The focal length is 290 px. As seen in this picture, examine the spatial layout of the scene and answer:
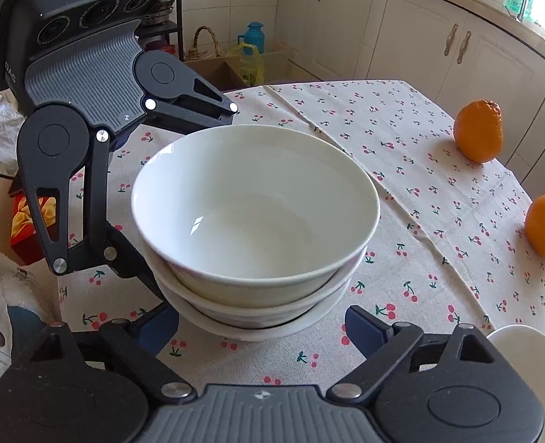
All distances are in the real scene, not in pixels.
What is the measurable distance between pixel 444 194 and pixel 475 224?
0.050m

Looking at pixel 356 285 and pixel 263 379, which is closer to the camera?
pixel 263 379

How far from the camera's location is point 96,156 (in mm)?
128

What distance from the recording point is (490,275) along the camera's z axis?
223 millimetres

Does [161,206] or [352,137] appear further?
[352,137]

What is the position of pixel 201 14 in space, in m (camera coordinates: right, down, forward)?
(-0.397, -1.222, 1.339)

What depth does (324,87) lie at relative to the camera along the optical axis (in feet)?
1.319

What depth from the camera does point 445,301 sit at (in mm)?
201

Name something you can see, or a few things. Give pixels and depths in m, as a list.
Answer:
- oranges [480,131]: 0.304 m

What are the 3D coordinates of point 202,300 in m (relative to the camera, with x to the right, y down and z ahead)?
(-0.023, 0.027, 0.093)

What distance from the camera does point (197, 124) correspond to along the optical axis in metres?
0.180

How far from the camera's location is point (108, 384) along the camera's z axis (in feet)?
0.163

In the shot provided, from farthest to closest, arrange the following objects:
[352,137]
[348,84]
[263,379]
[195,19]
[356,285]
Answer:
[195,19] > [348,84] > [352,137] > [356,285] > [263,379]

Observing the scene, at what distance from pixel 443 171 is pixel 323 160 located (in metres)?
0.255

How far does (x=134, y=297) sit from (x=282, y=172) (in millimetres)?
127

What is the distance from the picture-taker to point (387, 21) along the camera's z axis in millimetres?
946

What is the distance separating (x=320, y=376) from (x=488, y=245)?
23.4 centimetres

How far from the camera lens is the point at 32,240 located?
1.134 ft
